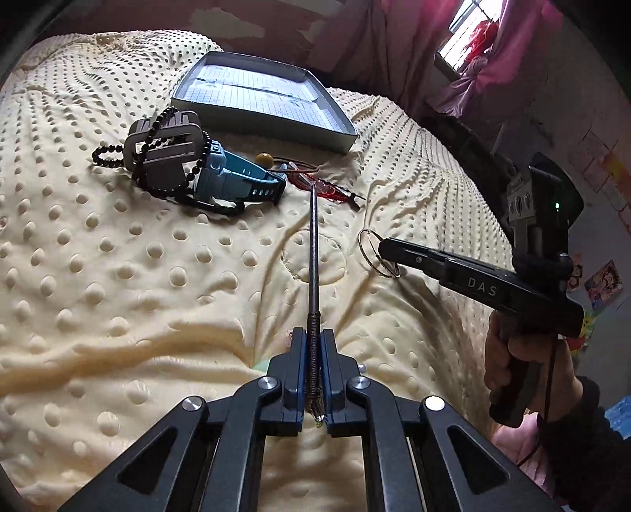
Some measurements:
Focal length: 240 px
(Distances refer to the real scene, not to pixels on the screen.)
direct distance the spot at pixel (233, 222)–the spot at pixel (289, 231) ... 1.6 inches
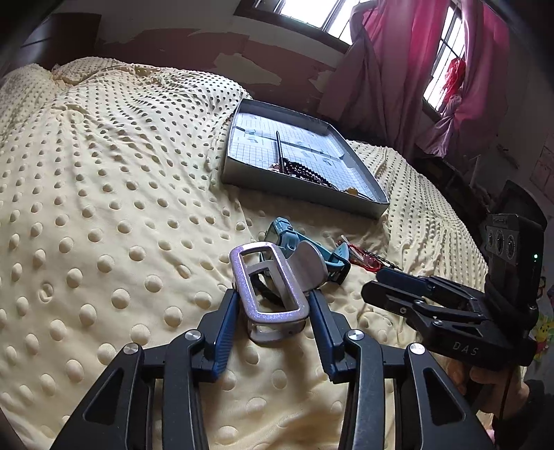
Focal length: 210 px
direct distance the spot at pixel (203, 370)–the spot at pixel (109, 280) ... 2.8 inches
